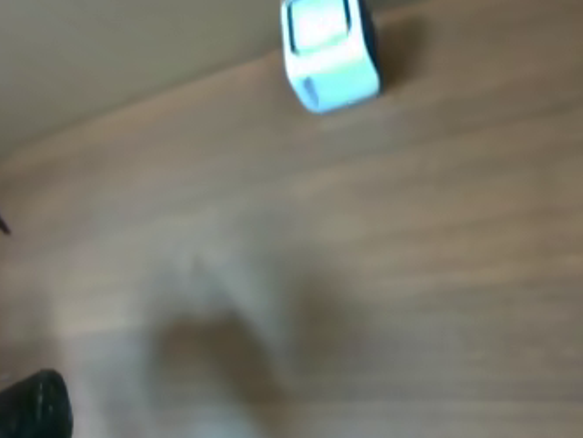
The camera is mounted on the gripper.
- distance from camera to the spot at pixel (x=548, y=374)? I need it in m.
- It's about 0.341 metres away.
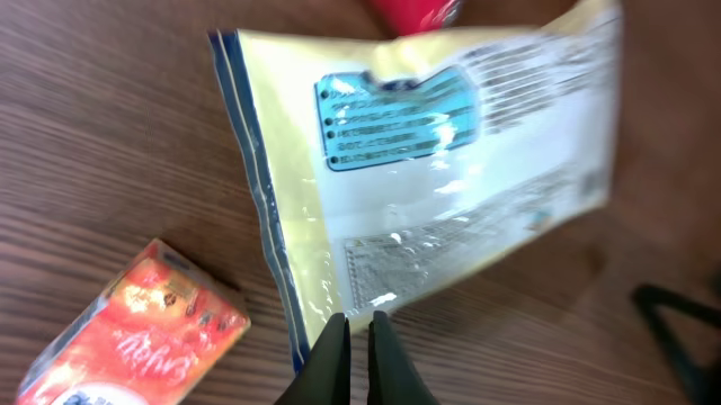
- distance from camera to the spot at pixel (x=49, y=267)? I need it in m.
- It's about 0.151 metres away.
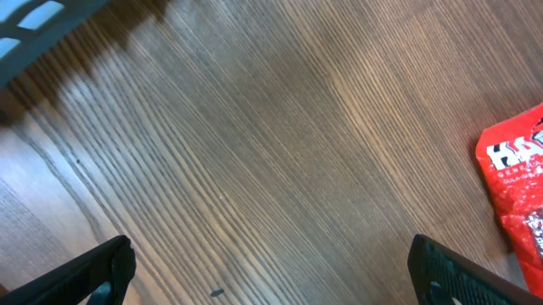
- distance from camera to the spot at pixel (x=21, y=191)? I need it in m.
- It's about 0.237 metres away.
